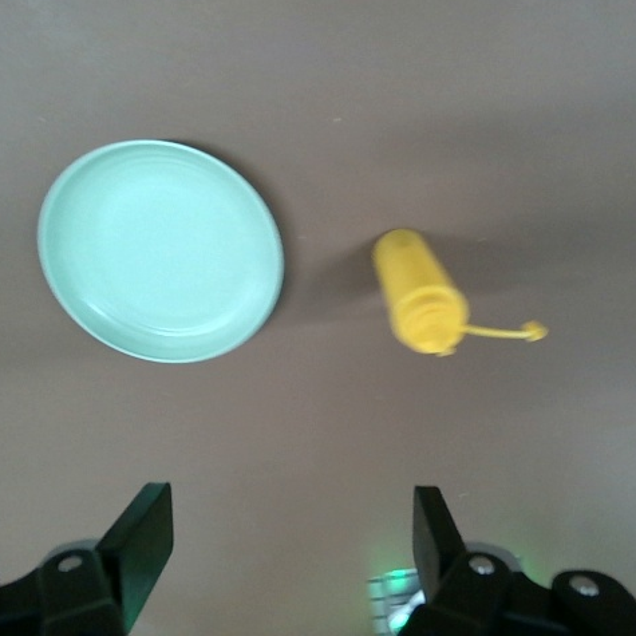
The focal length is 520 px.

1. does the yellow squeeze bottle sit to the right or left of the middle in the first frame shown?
right
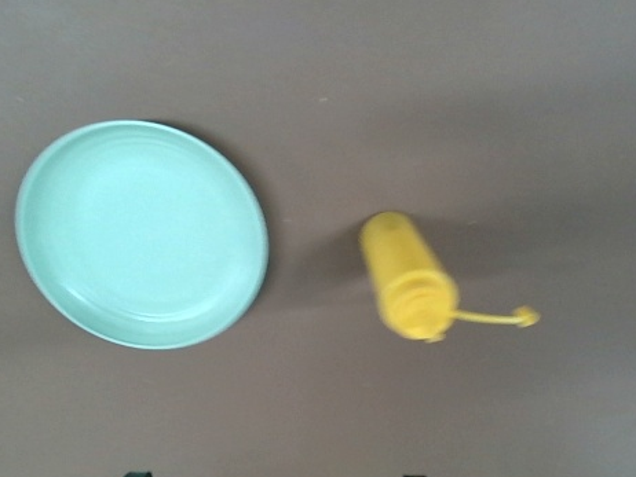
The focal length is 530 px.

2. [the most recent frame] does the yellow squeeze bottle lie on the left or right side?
right
